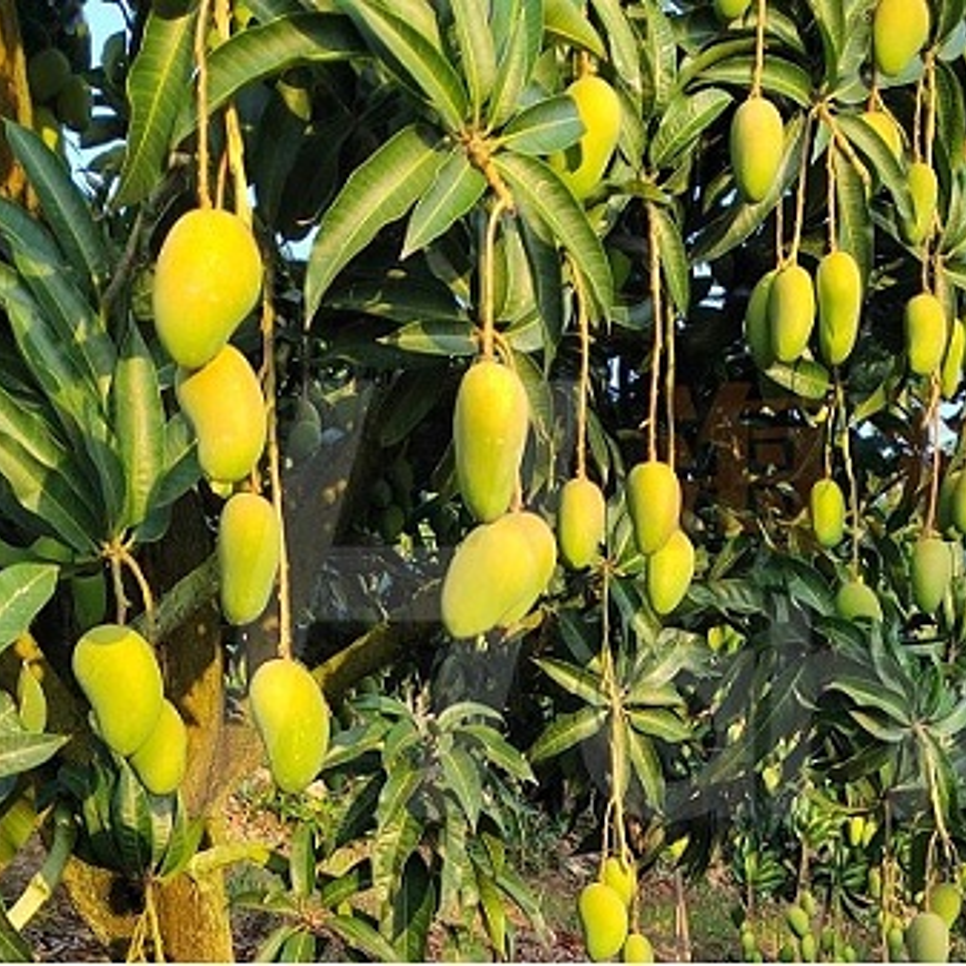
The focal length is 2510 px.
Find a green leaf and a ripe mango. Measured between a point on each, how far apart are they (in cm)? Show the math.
Green leaf: pixel (371, 204), depth ≈ 175.3 cm
Ripe mango: pixel (491, 437), depth ≈ 178.2 cm
Offset across the image ≈ 18.1 cm
Depth offset = 178.2 − 175.3 = 2.9 cm
Distance = √(offset across the image² + depth offset²) = √(18.1² + 2.9²) = 18.3 cm
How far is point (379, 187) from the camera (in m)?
1.756
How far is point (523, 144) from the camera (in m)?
1.780
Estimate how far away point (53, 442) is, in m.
2.105
